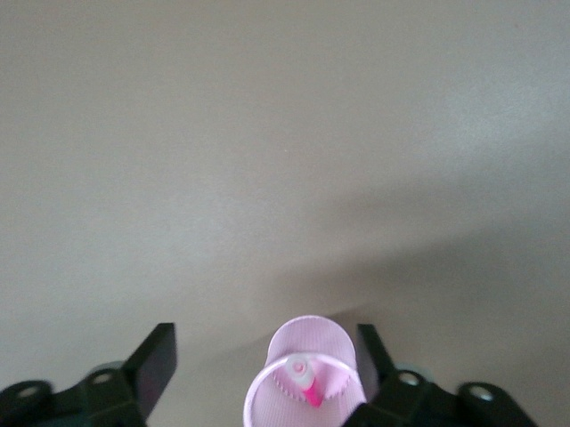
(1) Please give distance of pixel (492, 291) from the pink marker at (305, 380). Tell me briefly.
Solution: That's roughly 7.3in.
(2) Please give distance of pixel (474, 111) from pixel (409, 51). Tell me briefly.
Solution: That's roughly 3.2in.
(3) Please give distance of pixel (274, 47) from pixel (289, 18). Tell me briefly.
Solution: That's roughly 1.2in.
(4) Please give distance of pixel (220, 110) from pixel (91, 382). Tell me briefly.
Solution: That's roughly 10.7in.
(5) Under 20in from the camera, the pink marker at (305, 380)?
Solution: Yes
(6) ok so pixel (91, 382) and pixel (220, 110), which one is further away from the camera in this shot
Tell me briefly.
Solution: Pixel (220, 110) is farther.
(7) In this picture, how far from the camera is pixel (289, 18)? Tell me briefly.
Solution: 12.8in from the camera.
